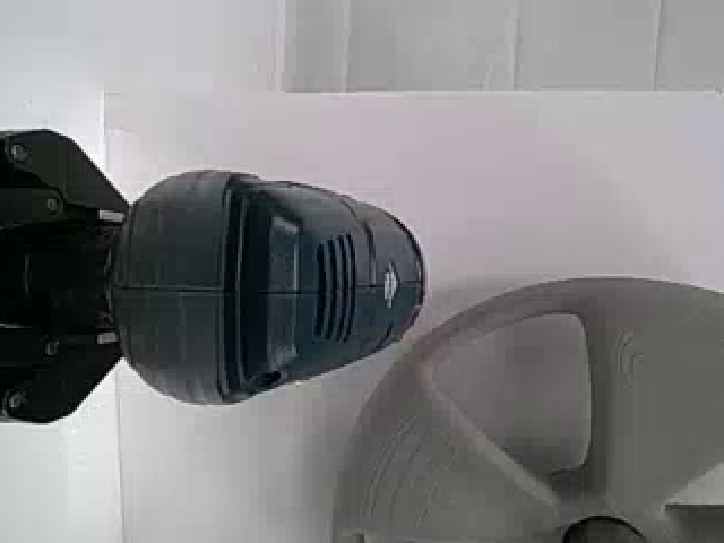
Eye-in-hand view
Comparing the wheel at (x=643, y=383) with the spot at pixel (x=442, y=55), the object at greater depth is the spot at pixel (x=442, y=55).
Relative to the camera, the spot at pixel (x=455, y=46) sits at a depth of 84 cm.
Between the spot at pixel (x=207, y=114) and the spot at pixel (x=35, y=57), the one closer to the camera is the spot at pixel (x=35, y=57).
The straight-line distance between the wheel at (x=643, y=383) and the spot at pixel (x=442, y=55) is 75 cm.
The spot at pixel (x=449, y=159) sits 29 cm from the camera.
